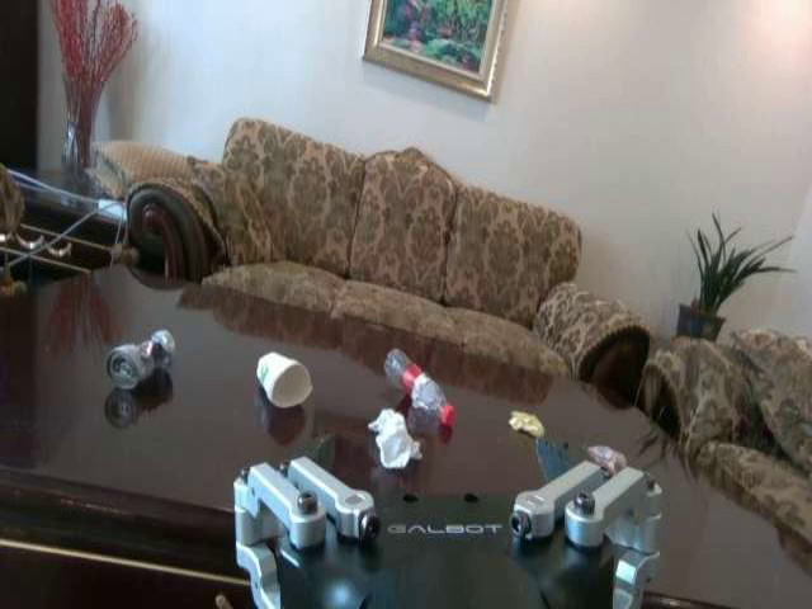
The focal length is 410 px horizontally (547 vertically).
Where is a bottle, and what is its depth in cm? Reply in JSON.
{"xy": [404, 373], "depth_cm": 96.8}
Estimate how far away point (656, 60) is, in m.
2.60
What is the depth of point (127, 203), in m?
1.67
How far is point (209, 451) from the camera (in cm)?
63.2
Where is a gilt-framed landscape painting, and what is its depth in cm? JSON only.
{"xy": [440, 41], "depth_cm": 251.0}
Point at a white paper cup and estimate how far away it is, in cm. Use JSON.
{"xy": [283, 377], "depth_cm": 77.7}
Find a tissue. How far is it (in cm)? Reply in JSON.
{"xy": [399, 449], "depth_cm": 71.7}
